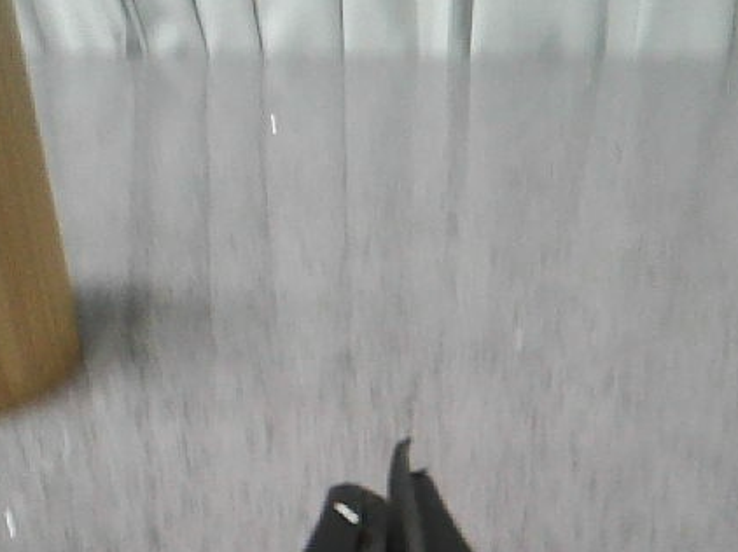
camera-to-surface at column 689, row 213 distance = 42.7 centimetres.
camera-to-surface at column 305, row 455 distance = 26.1 centimetres.
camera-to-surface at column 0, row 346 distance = 27.4 centimetres.
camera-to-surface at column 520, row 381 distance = 29.6 centimetres.
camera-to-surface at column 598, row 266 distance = 37.6 centimetres.
